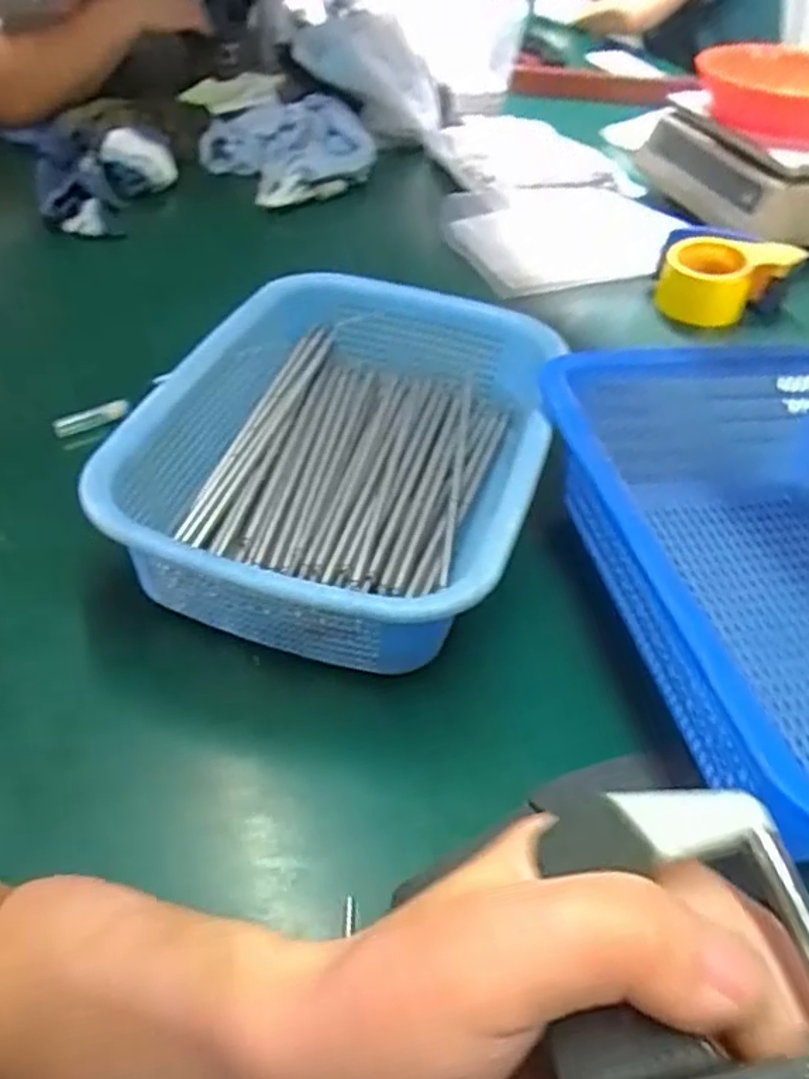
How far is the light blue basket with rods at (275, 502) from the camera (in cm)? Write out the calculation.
Endpoints: (92, 453), (503, 578)
Actual span ≈ 29.3 cm
Span in the image = √((503 - 92)² + (578 - 453)²) = 430 px
Focal length ≈ 810 px
Distance = focal length · actual span / span in the image = 810 · 29.3 / 430 = 55.2 cm
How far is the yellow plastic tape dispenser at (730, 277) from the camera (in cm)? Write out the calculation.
Endpoints: (666, 248), (803, 262)
Actual span ≈ 14.2 cm
Span in the image = √((803 - 666)² + (262 - 248)²) = 138 px
Distance = focal length · actual span / span in the image = 810 · 14.2 / 138 = 83.3 cm
